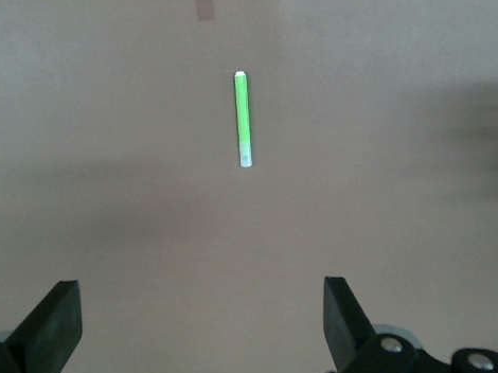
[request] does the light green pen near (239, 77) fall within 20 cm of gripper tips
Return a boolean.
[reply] false
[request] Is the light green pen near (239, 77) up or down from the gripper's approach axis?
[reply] up
